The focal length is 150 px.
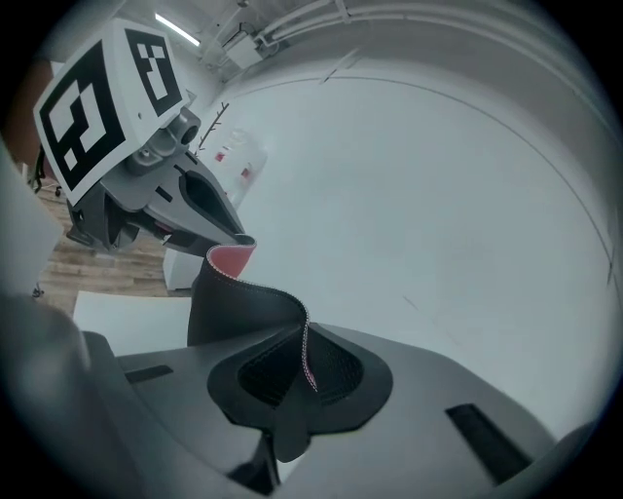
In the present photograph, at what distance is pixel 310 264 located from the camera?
2.057 feet

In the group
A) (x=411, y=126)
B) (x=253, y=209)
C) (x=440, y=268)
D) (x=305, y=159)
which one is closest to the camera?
(x=440, y=268)

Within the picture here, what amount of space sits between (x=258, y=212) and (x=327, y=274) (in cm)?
55.9

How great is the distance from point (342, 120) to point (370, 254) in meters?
0.74

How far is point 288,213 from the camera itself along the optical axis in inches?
28.54

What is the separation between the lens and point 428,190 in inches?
17.07

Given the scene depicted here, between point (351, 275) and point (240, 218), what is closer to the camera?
point (351, 275)

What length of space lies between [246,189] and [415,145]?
1000 millimetres

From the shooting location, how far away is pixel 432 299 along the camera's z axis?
1.274ft

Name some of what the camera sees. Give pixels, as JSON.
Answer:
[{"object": "black underside", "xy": [238, 302]}]

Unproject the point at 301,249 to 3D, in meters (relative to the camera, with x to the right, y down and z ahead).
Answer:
(-0.040, 0.004, 0.659)

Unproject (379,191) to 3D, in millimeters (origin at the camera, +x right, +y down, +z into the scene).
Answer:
(271, -226, 525)

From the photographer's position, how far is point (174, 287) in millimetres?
910

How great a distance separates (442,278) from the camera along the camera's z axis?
1.259ft

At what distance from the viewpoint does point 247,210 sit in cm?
90.0

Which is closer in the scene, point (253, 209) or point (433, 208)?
point (433, 208)

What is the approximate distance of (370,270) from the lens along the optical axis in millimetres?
505

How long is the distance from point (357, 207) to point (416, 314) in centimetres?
44.7
